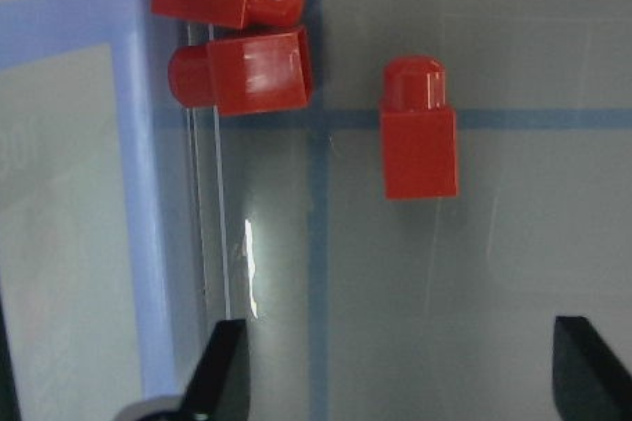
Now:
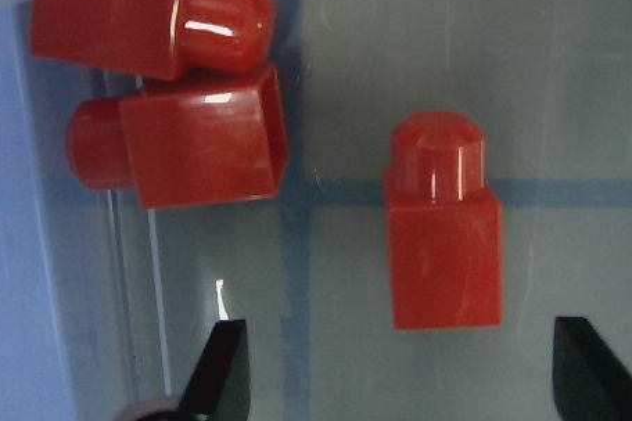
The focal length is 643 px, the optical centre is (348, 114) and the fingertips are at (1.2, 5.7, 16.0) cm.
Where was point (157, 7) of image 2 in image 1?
out of view
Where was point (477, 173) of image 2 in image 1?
[440, 92]
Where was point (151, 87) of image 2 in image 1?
[225, 36]
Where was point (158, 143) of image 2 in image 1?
[231, 70]
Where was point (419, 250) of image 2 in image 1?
[401, 143]
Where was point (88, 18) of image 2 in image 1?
out of view
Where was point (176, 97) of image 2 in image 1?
[243, 40]
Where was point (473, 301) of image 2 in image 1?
[437, 178]
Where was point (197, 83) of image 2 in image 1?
[256, 32]
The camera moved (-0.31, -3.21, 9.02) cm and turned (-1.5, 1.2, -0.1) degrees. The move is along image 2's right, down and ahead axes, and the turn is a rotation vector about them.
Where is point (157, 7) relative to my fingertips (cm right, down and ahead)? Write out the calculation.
In image 1: out of view, so can't triangulate
Depth ≈ 15.9 cm
Right of the camera = (x - centre x) * depth / focal length = (157 - 348) * 15.9 / 643 = -4.7 cm
Down from the camera = (y - centre y) * depth / focal length = (7 - 114) * 15.9 / 643 = -2.6 cm
Offset = (right, down, depth) - fingertips = (-4.7, -2.6, 15.9) - (1.2, 5.7, 16.0) = (-5.9, -8.3, -0.1) cm
Is that point where the fingertips would close? no
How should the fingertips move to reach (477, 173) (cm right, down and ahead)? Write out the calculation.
In image 1: (440, 92)
Lens distortion: small
Corrected for the turn = (440, 92) rotated by (1.5, -1.2, 0.1) degrees = (426, 75)
Shift in y = 75 - 173 = -98 px
Pixels from centre = 75 - 114 = -39 px
Depth = (focal length * move down - pixels from centre * move ahead) / shift = (643 * (-3.21) - (-39) * 9.02) / (-98) = (-2064.03 - (-351.78)) / (-98) = -1712.25 / (-98) = 17.5 cm
Right of the camera = (x - centre x) * depth / focal length = (477 - 348) * 17.5 / 643 = 3.5 cm
Down from the camera = (y - centre y) * depth / focal length = (173 - 114) * 17.5 / 643 = 1.6 cm
Offset = (right, down, depth) - fingertips = (3.5, 1.6, 17.5) - (1.2, 5.7, 16.0) = (2.3, -4.1, 1.5) cm
Is that point where the fingertips would close? no
